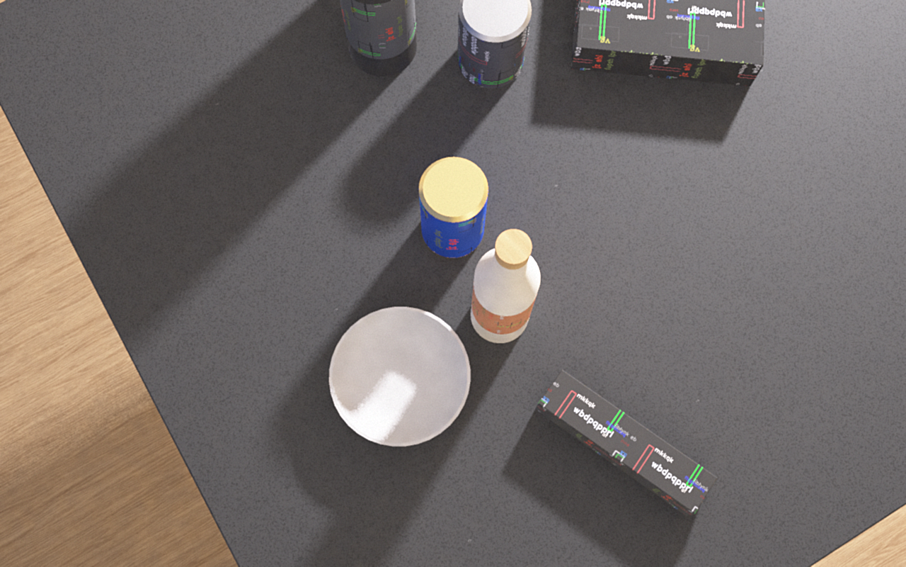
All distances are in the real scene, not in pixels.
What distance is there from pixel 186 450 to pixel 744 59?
0.708 meters

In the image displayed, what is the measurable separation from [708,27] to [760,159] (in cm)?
15.3

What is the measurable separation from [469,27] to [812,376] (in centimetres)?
49.8

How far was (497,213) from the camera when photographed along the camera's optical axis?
1102mm

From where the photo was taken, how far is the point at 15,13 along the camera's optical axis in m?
1.163

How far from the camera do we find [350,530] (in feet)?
3.317

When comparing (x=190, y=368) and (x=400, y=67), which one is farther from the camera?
(x=400, y=67)

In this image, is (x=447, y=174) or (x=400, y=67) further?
(x=400, y=67)

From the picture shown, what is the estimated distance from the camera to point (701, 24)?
3.640ft

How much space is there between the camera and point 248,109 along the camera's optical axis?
1133 mm

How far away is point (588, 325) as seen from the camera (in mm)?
1069

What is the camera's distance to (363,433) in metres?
1.002

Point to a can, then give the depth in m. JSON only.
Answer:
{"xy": [453, 206], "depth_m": 0.974}

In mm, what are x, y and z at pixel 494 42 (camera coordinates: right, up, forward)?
(42, 243, 1039)

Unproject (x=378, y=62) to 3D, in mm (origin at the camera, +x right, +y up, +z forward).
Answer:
(-80, 238, 1112)

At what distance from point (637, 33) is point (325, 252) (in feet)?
1.334

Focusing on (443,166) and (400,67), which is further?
(400,67)

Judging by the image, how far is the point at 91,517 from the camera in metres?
1.908
